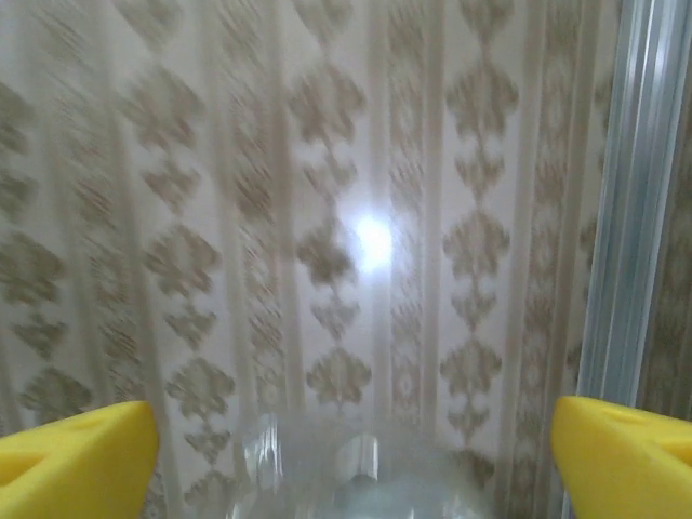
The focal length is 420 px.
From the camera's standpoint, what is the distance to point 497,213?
1.354ft

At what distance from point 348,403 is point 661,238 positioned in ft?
1.127

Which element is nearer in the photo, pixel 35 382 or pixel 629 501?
pixel 629 501

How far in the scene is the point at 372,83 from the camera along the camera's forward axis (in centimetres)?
37.3

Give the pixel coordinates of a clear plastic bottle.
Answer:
(357, 480)

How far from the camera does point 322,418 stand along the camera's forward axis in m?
0.454

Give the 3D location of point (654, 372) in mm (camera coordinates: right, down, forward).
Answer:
(295, 109, 403)

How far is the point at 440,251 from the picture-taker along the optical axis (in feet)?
1.369

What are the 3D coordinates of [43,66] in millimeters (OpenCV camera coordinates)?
(-253, -160, 346)

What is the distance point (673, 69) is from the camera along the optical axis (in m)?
0.359

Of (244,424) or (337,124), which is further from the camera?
(244,424)

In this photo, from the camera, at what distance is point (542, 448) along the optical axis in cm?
48.9

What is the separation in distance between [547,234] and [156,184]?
378 mm

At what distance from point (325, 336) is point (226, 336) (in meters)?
0.099

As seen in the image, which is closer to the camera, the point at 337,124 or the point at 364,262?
the point at 337,124

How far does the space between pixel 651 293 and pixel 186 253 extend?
44.5 cm

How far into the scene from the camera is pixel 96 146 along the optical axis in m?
0.365

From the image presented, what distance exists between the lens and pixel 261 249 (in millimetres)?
401
